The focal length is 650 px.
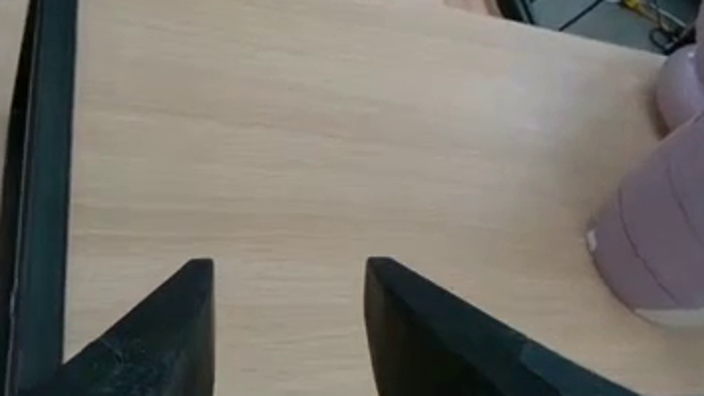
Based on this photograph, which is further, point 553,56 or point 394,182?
point 553,56

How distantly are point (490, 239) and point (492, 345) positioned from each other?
21.3cm

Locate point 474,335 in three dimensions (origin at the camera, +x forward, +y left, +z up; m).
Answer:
(0.080, -0.014, -0.016)

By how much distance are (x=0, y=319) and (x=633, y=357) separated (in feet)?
0.954

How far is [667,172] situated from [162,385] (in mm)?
257

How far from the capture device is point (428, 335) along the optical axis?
0.271ft

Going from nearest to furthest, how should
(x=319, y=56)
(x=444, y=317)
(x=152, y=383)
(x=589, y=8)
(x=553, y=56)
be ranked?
(x=152, y=383), (x=444, y=317), (x=319, y=56), (x=553, y=56), (x=589, y=8)

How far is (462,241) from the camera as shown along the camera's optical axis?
0.278 metres

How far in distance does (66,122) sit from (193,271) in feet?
0.339

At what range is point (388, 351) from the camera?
9.6 centimetres

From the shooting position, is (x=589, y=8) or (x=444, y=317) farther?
(x=589, y=8)

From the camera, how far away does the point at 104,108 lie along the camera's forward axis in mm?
219

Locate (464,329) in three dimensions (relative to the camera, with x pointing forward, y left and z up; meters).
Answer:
(0.081, -0.013, -0.016)

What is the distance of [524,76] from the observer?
35.5cm

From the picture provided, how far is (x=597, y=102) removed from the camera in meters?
0.377

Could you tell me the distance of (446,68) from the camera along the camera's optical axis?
1.072 feet

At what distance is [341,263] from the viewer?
24.2cm

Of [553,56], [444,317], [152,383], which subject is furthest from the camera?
[553,56]

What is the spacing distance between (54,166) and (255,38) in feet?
0.417

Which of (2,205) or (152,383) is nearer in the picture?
(152,383)

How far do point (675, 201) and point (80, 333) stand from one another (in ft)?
0.734

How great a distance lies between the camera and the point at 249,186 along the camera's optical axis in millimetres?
237

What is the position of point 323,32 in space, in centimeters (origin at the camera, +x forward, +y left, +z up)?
(29.5, 1.4, 7.6)
